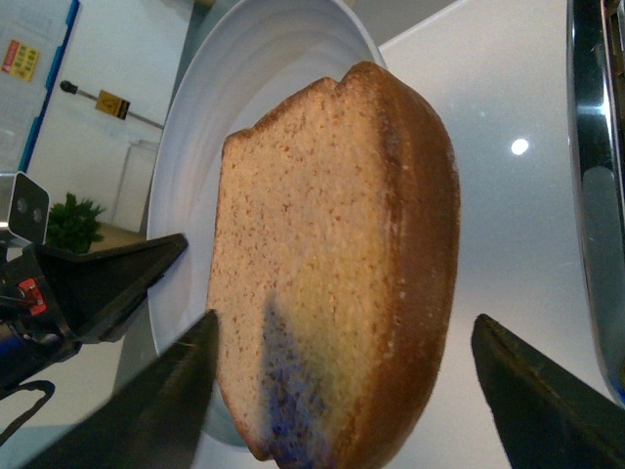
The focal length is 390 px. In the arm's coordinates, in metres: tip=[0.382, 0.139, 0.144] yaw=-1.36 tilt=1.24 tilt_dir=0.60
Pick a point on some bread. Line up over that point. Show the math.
Bread: at (332, 254)
Where the gripper would land: (343, 326)
Error right in the picture: about 0.010 m (as if seen from straight overhead; perspective puts the point's pixel left of the landing spot)
Error up in the picture: about 0.012 m
Picture right, in the arm's axes = (cos(yaw), sin(yaw)) = (cos(-1.36), sin(-1.36)) = (0.209, -0.978)
Picture up, in the arm's axes = (-sin(yaw), cos(yaw)) = (0.978, 0.209)
Move = error right * picture right + error up * picture up = 0.010 * (0.209, -0.978) + 0.012 * (0.978, 0.209) = (0.014, -0.007) m
Goal = tip + move = (0.382, 0.139) + (0.014, -0.007) = (0.396, 0.132) m
Length of the move = sqrt(0.014^2 + (-0.007)^2) = 0.016 m
Already lined up (within 0.02 m)? 0.016 < 0.02, so yes
